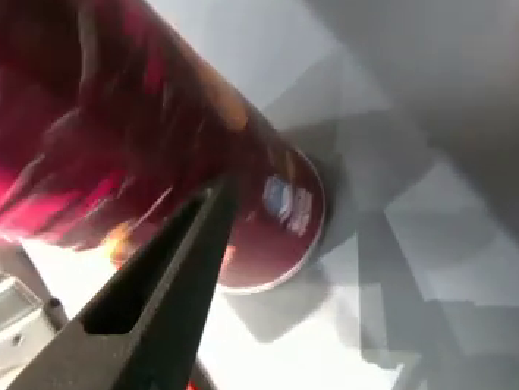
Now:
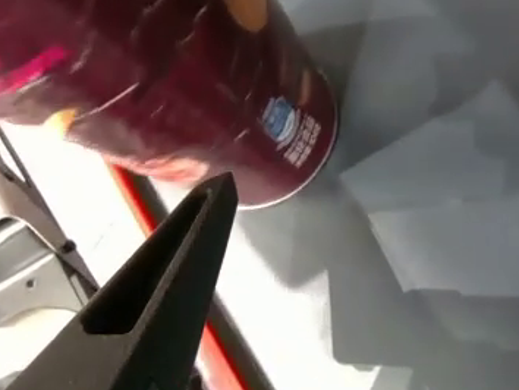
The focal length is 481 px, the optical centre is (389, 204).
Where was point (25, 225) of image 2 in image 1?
[14, 281]
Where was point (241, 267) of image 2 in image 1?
[221, 333]
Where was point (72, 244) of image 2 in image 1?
[57, 301]
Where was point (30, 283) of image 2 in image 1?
[16, 339]
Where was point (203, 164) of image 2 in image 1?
hidden
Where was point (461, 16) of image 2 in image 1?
[414, 113]
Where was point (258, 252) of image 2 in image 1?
[237, 320]
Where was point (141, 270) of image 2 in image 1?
on the gripper
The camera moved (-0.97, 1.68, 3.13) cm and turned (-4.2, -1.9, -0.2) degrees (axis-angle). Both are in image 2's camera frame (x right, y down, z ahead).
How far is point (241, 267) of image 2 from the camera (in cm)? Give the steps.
In image 1: (221, 333)
Lens distortion: small
Corrected for the turn = (221, 333) rotated by (4.2, 1.9, 0.2) degrees = (241, 294)
Shift in y = 294 - 267 = 27 px
Pixels from centre = 294 - 204 = 90 px
Depth = (focal length × move down - pixels from centre × move ahead) / shift = (481 × 1.68 - 90 × 3.13) / 27 = (808.08 - 281.7) / 27 = 526.38 / 27 = 19.5 cm
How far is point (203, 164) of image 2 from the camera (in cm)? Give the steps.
In image 1: hidden, so can't triangulate
Estimated depth ≈ 13.7 cm
